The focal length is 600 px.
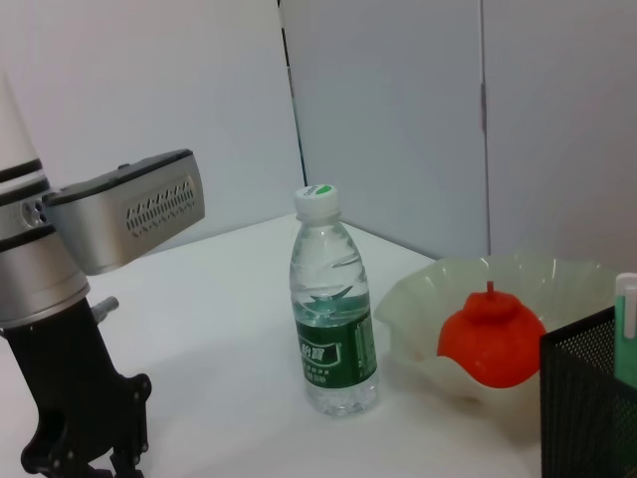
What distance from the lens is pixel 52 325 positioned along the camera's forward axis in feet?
1.08

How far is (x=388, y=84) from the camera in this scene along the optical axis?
724mm

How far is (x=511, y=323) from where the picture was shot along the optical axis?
1.532 feet

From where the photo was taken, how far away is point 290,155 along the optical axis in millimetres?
966

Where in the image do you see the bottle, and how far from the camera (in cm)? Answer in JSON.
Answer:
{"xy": [332, 317], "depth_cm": 44.2}

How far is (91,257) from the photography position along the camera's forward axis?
1.004 feet

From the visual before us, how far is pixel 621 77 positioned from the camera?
46.9 cm

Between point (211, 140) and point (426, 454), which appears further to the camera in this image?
point (211, 140)

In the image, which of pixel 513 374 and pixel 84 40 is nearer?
pixel 513 374

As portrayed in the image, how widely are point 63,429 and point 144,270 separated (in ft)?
1.67

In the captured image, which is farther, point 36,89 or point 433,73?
point 36,89

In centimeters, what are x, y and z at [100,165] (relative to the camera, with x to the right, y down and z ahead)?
(-31.2, -10.3, 84.0)

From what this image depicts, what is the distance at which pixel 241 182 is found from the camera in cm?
94.0

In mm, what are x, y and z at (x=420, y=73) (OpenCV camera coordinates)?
(105, -185, 669)

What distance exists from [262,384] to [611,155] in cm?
35.2

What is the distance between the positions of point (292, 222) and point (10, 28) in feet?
1.50

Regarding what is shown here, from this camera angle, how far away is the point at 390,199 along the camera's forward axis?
79.3 centimetres

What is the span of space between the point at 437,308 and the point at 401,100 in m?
0.27
